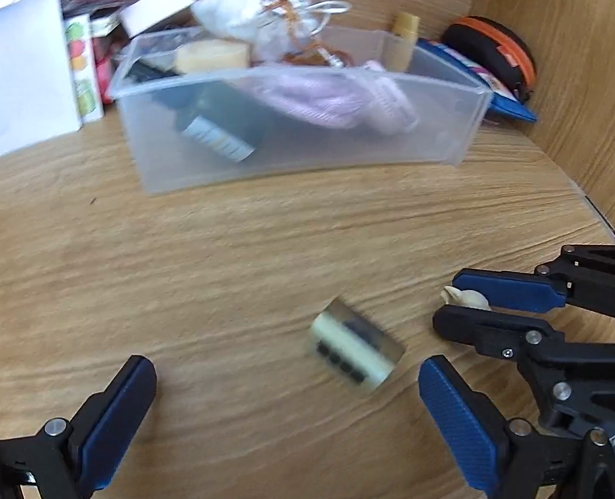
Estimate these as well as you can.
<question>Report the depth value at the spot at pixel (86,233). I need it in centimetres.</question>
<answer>15.5</answer>
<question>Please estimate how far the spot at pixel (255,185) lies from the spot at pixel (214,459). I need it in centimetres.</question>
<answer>15.6</answer>
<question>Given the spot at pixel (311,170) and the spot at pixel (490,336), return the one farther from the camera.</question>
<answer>spot at pixel (311,170)</answer>
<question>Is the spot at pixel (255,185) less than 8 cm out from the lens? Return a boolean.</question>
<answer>false</answer>
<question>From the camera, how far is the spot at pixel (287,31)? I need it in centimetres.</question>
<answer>18.2</answer>
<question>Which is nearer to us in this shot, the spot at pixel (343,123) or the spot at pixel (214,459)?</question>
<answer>spot at pixel (214,459)</answer>
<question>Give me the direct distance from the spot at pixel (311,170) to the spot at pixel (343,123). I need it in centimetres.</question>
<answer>4.0</answer>
